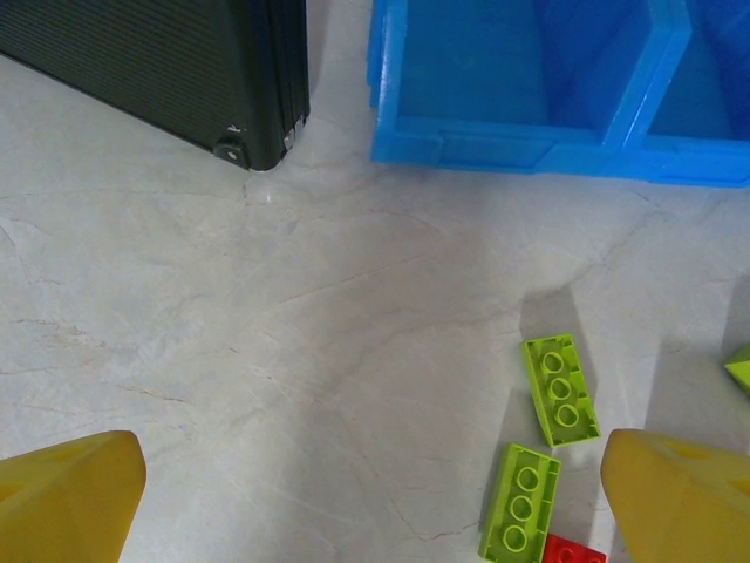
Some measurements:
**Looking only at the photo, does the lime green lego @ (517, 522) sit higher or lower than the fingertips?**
Lower.

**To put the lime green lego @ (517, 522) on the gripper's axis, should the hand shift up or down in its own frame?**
down

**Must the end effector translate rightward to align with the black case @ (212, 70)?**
No.

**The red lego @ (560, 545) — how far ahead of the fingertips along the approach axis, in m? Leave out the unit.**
0.090

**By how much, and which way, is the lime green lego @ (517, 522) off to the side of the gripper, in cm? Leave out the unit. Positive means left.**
-8.3

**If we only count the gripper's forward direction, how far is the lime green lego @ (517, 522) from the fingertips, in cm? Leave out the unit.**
10.2

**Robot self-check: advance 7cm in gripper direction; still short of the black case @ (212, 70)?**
Yes.

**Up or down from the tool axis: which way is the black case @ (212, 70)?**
up

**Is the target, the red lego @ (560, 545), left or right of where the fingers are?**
right

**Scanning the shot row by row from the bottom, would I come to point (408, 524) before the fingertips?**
Yes.

